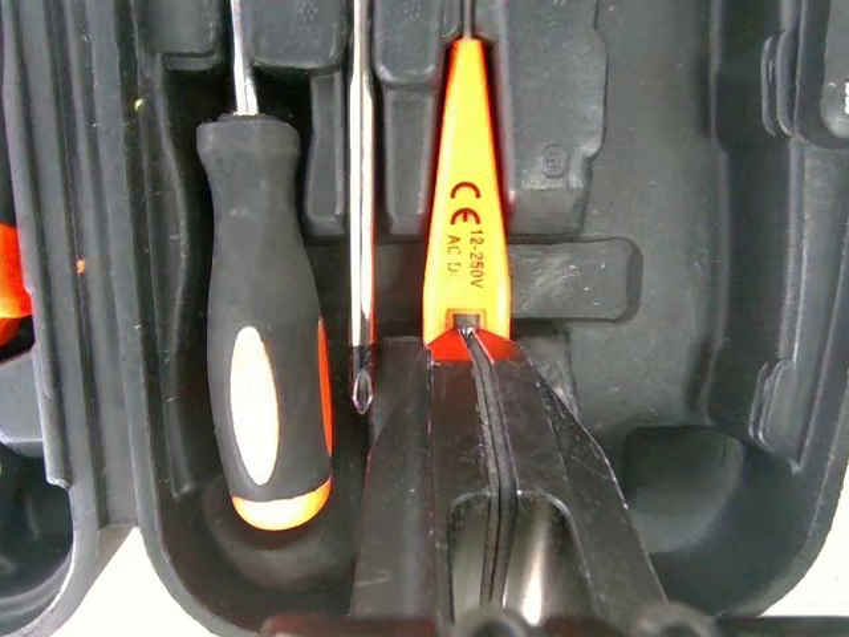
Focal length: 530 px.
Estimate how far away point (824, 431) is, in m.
0.10
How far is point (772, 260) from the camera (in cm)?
10.2
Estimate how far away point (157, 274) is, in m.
0.09
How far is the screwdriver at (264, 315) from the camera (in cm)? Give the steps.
Real span ≈ 8.7 cm
Opposite edges: (247, 56), (279, 530)
Apparent span = √((279 - 247)² + (530 - 56)²) = 475 px
Depth = focal length · real span / apparent span = 530 · 8.7 / 475 = 9.7 cm
